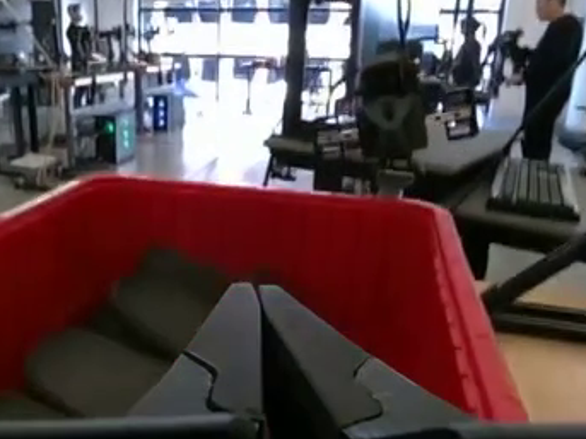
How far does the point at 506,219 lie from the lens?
3.773 ft

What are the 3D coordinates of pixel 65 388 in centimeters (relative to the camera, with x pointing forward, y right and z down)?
(41.7, -18.0, 13.4)

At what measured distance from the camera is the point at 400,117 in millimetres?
630

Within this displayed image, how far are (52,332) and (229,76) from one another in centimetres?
532.7

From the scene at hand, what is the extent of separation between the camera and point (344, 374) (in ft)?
0.233

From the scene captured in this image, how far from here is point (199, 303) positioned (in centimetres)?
58.5

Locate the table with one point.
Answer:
(11, 70)

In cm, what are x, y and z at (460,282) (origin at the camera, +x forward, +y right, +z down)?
(45.3, 12.6, 4.9)

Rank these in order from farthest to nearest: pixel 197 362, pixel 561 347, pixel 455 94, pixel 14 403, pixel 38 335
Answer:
pixel 561 347 > pixel 455 94 > pixel 38 335 > pixel 14 403 > pixel 197 362

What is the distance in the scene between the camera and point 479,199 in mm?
1251

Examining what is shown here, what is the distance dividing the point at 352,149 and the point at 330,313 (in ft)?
0.672

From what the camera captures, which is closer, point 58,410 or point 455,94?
point 58,410

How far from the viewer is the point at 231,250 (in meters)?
0.699

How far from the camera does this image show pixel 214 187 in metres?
0.687

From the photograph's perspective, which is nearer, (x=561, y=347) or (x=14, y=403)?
(x=14, y=403)

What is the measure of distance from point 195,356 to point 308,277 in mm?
624

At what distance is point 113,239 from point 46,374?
30.2 cm

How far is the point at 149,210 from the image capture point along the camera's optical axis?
698mm
